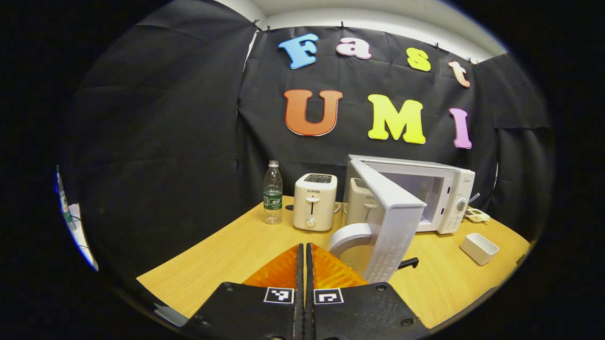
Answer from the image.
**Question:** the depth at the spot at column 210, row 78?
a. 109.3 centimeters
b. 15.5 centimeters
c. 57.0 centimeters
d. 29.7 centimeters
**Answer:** c

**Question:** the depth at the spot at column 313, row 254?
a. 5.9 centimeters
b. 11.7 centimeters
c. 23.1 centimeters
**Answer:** b

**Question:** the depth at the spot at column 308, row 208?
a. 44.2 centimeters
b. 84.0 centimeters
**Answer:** a

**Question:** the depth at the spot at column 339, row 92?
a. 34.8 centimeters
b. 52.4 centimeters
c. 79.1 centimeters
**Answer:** c

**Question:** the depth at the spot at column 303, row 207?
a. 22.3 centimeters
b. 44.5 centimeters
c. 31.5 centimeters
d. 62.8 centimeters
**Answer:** b

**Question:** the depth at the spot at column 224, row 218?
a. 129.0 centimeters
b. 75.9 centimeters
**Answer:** b

